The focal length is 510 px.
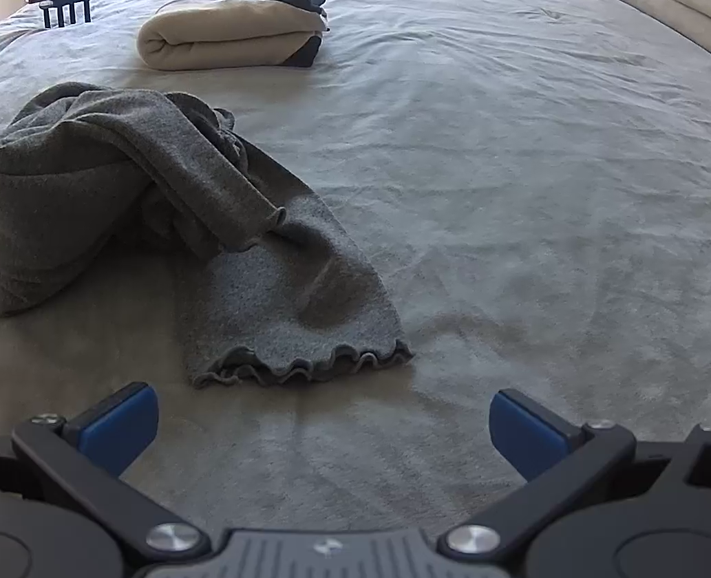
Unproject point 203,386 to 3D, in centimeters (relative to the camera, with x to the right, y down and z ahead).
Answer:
(-6.1, 4.0, 20.0)

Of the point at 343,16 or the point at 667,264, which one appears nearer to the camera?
the point at 667,264

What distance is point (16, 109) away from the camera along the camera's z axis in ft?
1.27

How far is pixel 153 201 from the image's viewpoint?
0.23 m

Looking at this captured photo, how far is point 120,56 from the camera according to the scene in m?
0.49

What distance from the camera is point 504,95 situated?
45.8 cm

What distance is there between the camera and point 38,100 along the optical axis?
249mm

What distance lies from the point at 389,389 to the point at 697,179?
1.212ft

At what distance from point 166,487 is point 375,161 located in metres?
0.25

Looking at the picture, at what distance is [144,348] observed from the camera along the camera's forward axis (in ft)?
0.70

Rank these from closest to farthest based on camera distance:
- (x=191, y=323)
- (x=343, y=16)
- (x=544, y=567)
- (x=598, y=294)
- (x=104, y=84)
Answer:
(x=544, y=567) < (x=191, y=323) < (x=598, y=294) < (x=104, y=84) < (x=343, y=16)

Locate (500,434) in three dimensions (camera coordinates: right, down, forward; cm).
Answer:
(3.9, 3.9, 12.9)

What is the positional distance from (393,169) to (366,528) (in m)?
0.24

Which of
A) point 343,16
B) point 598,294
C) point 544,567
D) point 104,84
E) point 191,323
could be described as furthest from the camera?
point 343,16

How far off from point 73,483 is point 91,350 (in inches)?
6.50

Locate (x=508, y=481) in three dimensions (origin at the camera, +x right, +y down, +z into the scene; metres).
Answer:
(0.058, 0.072, 0.177)

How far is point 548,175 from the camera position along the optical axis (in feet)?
1.13

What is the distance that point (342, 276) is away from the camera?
0.786 feet

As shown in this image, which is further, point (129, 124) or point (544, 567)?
point (129, 124)

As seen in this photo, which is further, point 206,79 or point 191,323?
point 206,79

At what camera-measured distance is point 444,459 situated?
18.3cm

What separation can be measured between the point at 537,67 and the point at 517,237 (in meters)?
0.36

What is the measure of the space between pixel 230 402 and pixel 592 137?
1.255 feet
